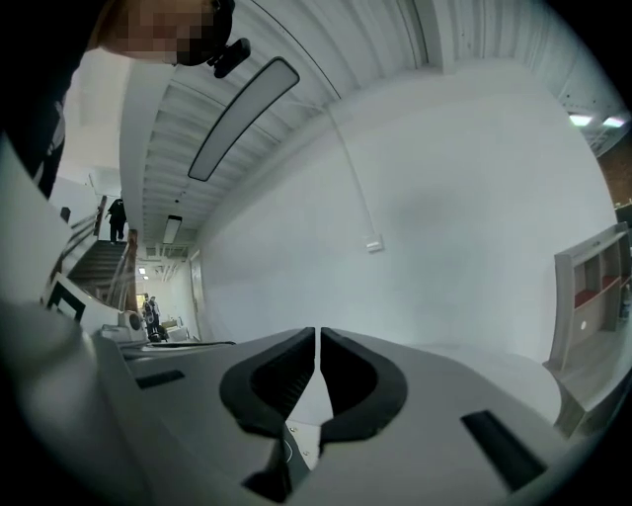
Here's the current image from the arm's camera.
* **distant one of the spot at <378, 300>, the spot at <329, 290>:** the spot at <329, 290>
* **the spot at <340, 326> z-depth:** 0.85 m
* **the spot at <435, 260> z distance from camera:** 0.60 m
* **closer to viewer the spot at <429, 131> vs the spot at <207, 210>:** the spot at <429, 131>
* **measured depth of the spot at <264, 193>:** 1.28 m
